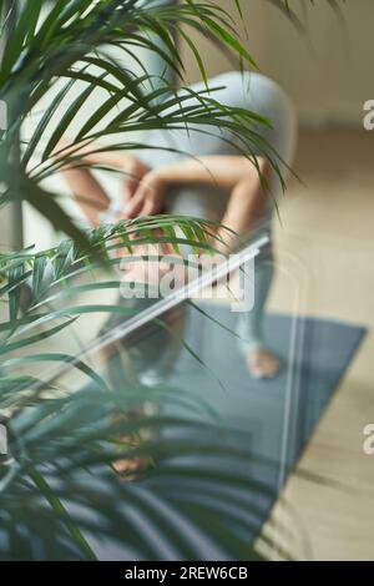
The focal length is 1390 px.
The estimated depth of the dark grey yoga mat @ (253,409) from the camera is 4152 mm.
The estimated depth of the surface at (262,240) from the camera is 4129 mm.
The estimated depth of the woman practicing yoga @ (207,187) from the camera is 4245 mm.
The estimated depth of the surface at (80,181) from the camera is 4326 mm.
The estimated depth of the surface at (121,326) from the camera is 3527 mm.
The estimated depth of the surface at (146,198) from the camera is 4298 mm.
